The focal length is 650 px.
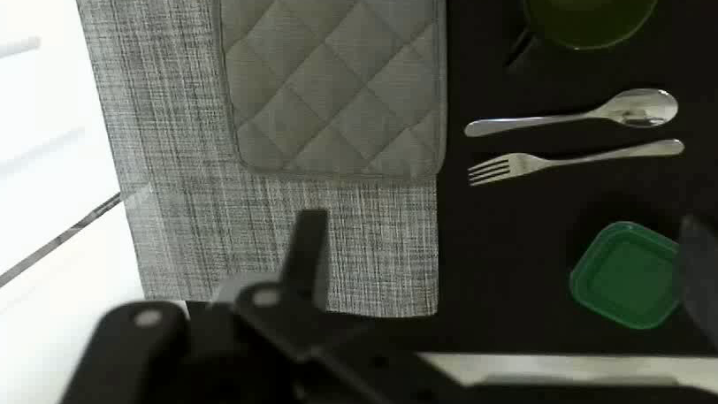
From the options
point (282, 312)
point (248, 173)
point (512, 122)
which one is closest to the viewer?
point (282, 312)

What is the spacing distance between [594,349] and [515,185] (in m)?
0.191

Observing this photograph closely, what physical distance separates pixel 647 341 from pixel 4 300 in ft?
2.798

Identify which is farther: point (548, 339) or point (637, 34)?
point (548, 339)

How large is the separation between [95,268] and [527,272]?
772 mm

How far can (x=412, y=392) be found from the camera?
0.086 meters

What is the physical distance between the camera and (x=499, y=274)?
24.60 inches

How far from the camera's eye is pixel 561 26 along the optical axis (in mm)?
428

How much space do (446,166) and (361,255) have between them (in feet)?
0.426

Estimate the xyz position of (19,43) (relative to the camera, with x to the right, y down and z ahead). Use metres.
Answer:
(-0.608, -0.285, 1.169)

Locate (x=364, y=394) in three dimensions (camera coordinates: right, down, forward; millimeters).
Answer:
(1, 25, 86)

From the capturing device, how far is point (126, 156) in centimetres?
65.7

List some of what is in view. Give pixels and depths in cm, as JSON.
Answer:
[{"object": "green container", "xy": [626, 277], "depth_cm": 56.1}, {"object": "silver fork", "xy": [560, 162], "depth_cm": 56.1}, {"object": "woven placemat", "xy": [164, 112], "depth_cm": 62.7}, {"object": "grey potholder", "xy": [335, 64], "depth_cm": 57.1}, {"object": "spoon", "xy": [610, 110], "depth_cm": 52.8}]

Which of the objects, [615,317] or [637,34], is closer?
[637,34]

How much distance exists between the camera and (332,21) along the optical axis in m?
0.554

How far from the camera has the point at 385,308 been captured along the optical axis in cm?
66.8

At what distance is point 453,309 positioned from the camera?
0.653 m

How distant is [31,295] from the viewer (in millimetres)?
990
